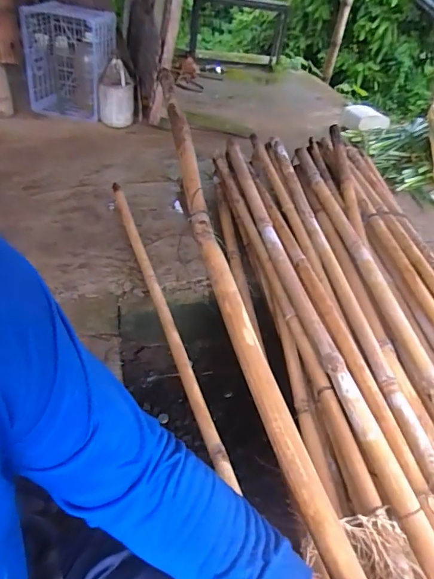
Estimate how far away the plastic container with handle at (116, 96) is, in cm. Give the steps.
Edges: (116, 57), (116, 128)
Real size ≈ 30.1 cm
Size in pixels = 128 - 57 = 71 px
Focal length ≈ 410 px
Distance = focal length * real size / size in pixels = 410 * 30.1 / 71 = 173.8 cm
